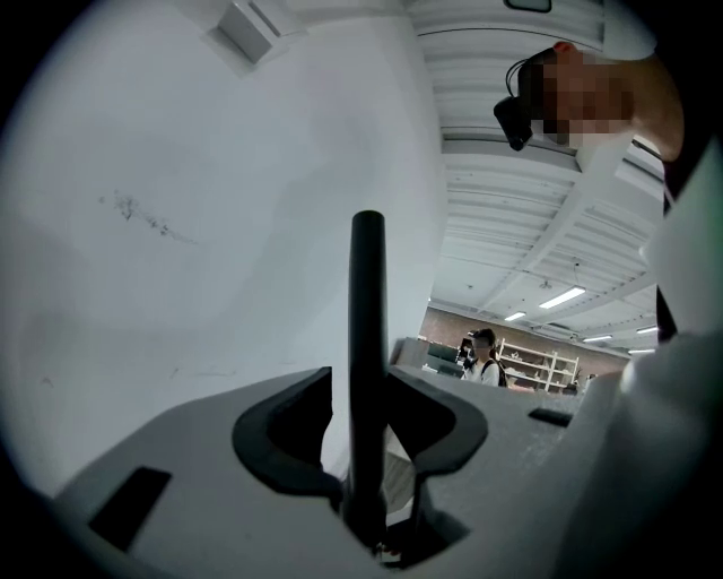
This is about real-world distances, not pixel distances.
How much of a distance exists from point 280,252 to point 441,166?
5.100ft

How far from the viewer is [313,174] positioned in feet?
0.813

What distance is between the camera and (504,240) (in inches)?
79.78

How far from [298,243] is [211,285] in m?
0.141

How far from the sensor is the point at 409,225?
715mm

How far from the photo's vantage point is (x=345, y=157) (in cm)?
29.5

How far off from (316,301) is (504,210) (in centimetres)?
237.6

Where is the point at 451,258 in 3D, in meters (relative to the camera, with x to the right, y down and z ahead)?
(1.755, -0.583, 3.119)

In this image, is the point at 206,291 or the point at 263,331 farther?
the point at 263,331

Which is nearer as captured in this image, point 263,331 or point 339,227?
point 263,331

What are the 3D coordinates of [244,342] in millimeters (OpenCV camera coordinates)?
(-169, 78, 211)

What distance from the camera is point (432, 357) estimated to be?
9.382 ft

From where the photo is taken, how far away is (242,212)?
6.85 inches

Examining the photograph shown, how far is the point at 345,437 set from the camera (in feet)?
2.130

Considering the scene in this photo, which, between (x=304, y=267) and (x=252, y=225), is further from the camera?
(x=304, y=267)

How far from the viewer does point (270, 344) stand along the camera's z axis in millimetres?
252

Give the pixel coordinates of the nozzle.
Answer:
(367, 338)

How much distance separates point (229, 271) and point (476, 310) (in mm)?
6013
